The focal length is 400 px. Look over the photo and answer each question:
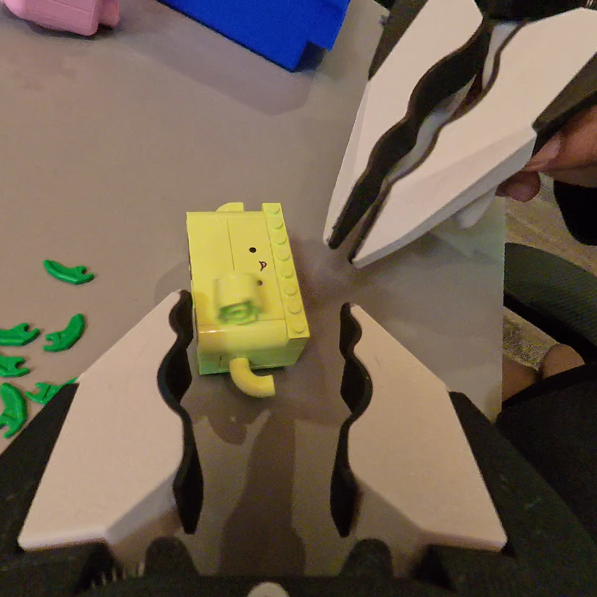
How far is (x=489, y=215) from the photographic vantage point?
328mm

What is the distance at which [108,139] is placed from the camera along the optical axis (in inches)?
8.35

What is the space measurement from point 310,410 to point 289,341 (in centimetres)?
4.5

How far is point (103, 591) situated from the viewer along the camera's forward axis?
1.80 inches

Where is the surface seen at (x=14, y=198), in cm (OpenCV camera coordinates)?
(-12.5, -4.2, 17.2)

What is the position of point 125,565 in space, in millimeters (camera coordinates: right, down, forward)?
(-28, 44, 58)

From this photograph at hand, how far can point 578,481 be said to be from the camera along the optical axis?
0.161 m

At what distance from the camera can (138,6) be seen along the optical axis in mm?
285

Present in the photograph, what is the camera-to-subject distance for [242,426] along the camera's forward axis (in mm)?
159

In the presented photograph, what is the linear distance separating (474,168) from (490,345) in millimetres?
150

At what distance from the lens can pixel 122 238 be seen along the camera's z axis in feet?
0.602

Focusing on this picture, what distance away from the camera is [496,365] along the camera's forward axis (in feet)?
0.794

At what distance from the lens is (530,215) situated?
1.829 m

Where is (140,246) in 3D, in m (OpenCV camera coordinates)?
(-0.075, -0.023, 0.185)

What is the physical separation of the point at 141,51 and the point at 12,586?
0.292 m
